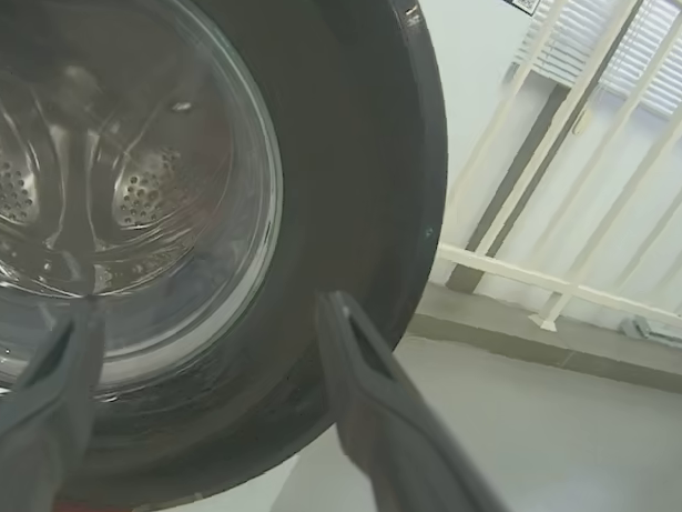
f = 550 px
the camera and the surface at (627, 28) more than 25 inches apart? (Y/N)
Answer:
Y.
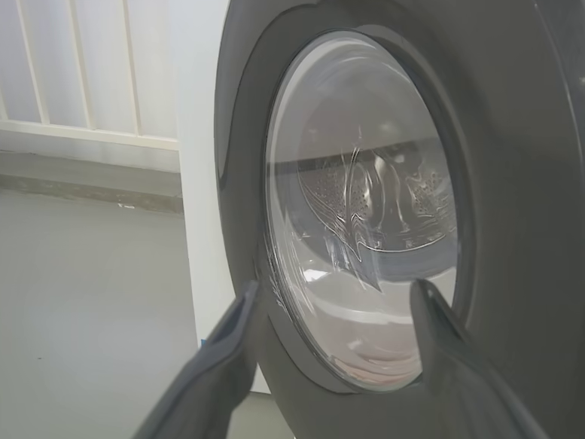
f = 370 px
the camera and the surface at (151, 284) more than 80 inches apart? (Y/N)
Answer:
N.
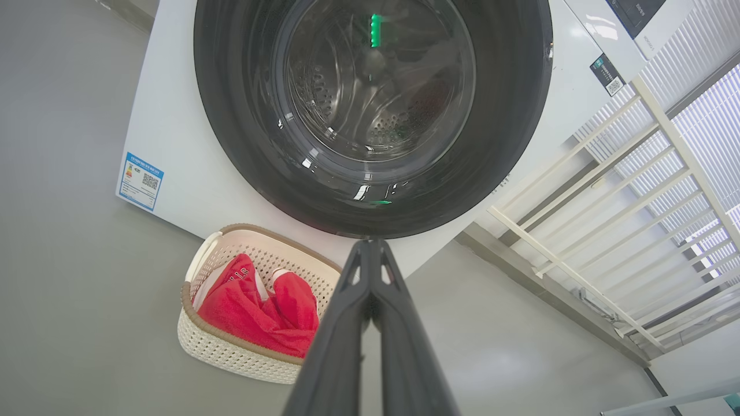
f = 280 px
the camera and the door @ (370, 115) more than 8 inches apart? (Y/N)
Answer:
Y.
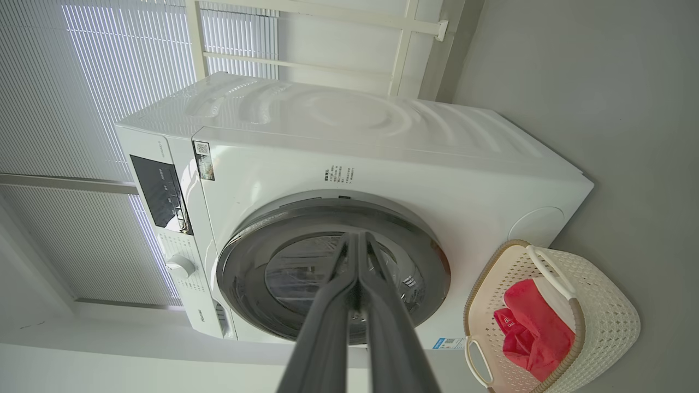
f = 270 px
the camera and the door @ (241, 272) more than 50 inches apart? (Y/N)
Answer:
N.
